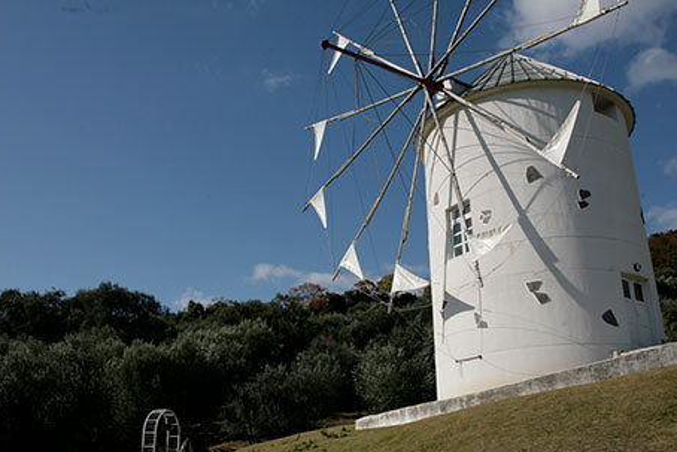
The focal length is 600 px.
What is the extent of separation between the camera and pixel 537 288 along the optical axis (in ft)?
51.9

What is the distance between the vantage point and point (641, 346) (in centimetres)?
1597

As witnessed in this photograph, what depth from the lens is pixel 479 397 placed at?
14372mm

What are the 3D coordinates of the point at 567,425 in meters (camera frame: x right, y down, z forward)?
(3.84, 3.36, 10.29)

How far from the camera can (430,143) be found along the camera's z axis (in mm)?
19807

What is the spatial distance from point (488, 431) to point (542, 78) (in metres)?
10.4

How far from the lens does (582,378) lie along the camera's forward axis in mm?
12422

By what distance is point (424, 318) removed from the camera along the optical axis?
47.4m

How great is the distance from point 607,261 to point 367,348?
25312 millimetres

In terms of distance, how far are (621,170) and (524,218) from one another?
3382 mm

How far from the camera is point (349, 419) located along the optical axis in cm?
3303

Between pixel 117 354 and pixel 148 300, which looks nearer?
pixel 117 354

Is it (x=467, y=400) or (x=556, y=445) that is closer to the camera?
(x=556, y=445)

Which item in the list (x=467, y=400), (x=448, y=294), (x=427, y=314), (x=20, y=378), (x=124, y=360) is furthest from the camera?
(x=427, y=314)

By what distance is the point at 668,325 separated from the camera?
3419 cm

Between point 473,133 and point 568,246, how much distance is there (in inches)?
173

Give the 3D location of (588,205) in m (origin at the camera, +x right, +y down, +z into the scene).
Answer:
(6.58, -0.55, 16.15)

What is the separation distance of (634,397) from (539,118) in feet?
29.3

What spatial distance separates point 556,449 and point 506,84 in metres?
11.2

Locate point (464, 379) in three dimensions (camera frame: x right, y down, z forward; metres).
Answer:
(3.49, 4.27, 16.90)

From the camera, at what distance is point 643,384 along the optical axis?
10.8 meters

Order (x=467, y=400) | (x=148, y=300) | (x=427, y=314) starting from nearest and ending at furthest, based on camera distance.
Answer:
1. (x=467, y=400)
2. (x=427, y=314)
3. (x=148, y=300)

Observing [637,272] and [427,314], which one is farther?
[427,314]
